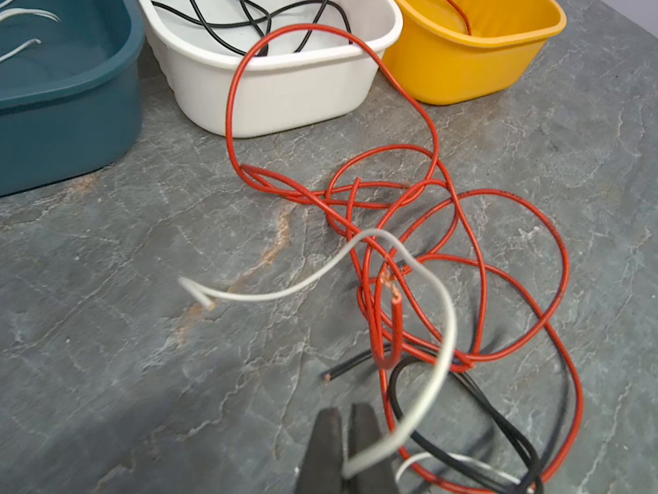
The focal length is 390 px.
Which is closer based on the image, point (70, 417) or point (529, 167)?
point (70, 417)

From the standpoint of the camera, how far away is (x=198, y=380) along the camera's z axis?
0.18 metres

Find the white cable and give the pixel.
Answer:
(453, 330)

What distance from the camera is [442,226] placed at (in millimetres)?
254

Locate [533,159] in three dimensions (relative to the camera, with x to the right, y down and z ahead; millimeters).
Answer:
(165, -67, 309)

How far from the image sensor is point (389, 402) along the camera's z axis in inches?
7.20

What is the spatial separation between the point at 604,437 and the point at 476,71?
230 mm

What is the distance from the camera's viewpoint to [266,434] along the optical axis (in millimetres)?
176

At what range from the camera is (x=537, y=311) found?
231 millimetres

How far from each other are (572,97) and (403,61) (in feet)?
0.65

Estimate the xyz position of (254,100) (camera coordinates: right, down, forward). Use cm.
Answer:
(-4.3, -8.1, 22.5)

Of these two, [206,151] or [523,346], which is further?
[206,151]

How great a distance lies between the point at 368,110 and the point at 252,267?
6.20 inches

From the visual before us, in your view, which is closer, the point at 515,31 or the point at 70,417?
the point at 70,417

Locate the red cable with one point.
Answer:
(369, 281)

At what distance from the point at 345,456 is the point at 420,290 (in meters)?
0.14

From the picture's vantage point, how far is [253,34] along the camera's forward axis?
32.0 centimetres

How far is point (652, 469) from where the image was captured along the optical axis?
7.88 inches

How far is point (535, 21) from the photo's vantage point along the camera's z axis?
1.096 feet
